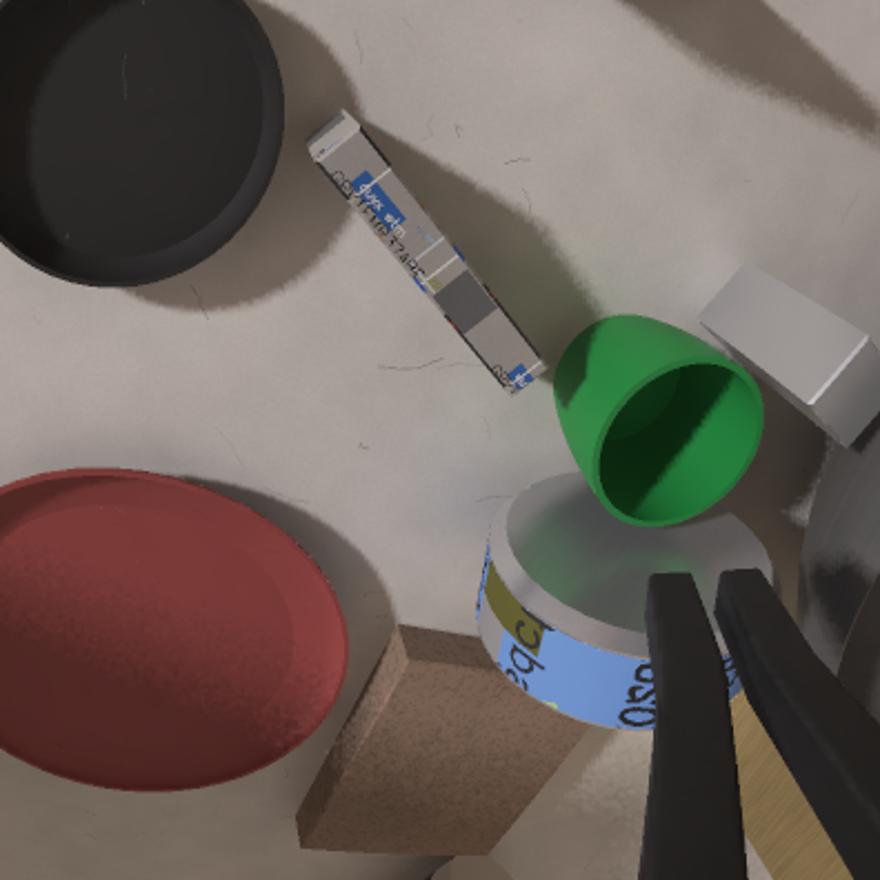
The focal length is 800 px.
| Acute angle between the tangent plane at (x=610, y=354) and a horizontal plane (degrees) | 84° |
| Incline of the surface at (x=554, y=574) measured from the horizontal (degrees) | 90° |
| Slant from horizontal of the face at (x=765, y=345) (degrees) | 90° |
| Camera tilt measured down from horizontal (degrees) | 57° |
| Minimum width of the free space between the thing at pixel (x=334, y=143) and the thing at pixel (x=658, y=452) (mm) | 16 mm |
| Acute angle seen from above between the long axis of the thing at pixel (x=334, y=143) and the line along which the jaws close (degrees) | 56° |
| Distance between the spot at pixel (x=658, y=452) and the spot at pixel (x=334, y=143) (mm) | 137 mm |
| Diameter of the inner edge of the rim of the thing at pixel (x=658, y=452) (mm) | 48 mm |
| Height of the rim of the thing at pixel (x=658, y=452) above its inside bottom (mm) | 38 mm |
